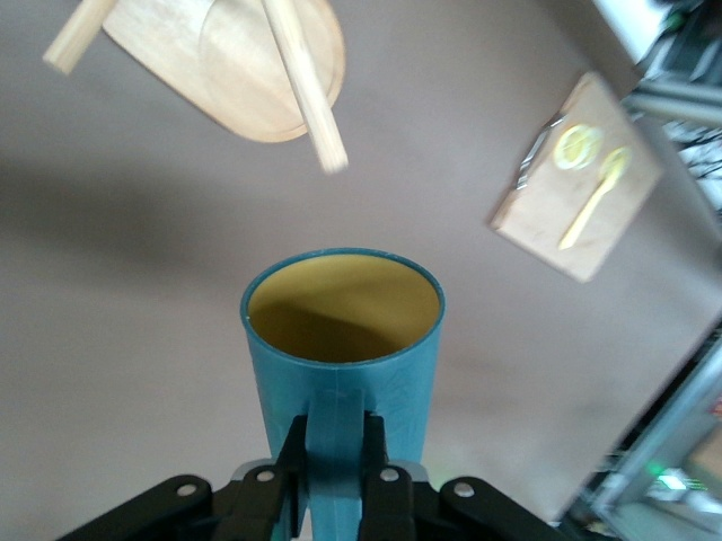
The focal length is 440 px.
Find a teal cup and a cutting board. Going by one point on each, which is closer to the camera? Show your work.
Teal cup: pixel (342, 321), depth ≈ 20.5 cm
Cutting board: pixel (535, 216), depth ≈ 64.0 cm
Depths: 20.5 < 64.0
Closer: teal cup
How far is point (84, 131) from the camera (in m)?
0.336
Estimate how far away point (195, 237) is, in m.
0.420
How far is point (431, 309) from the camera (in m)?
0.183
